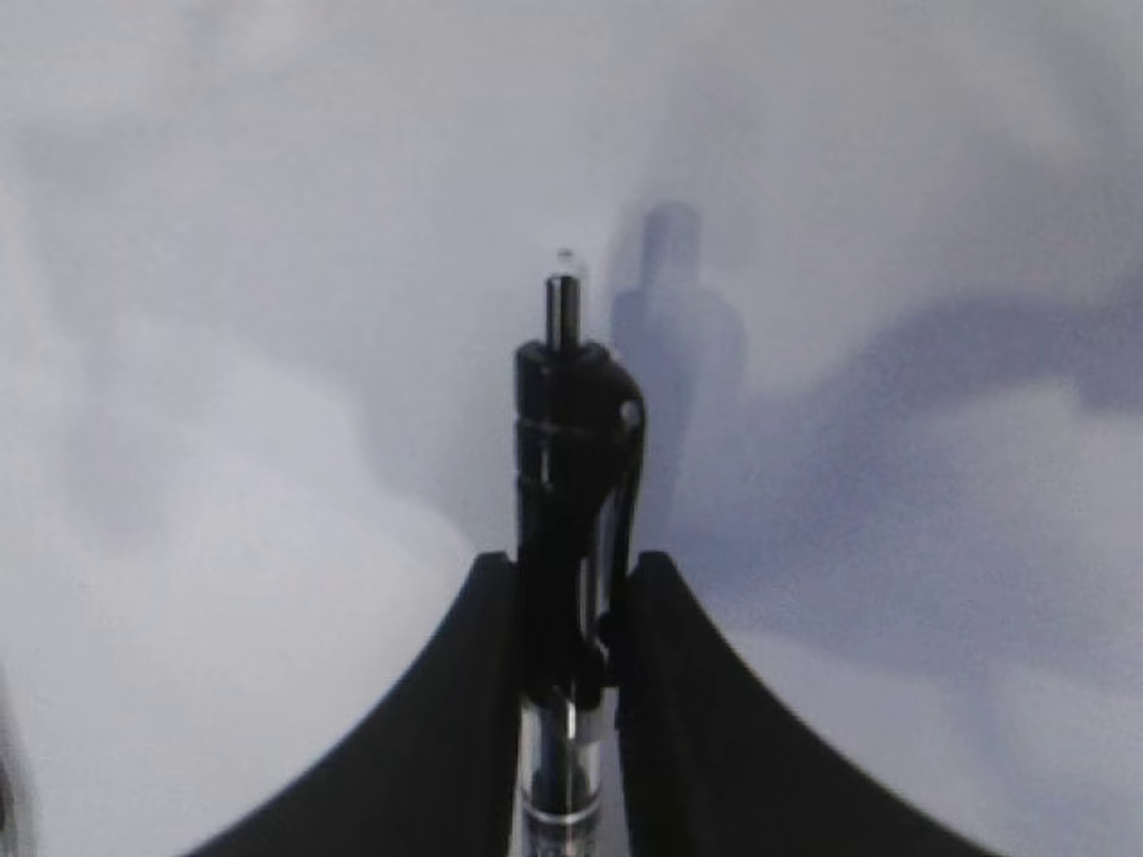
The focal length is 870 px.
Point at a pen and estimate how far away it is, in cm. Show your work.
Position in the image: (577, 400)
Endpoints: (518, 554), (625, 554)
Apparent size = 625 − 518 = 107 px
Physical size ≈ 1.4 cm
Depth = focal length × physical size / apparent size = 870 × 1.4 / 107 = 11.4 cm
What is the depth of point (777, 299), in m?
0.114
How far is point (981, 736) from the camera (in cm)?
13.4
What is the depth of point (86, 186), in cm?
12.0
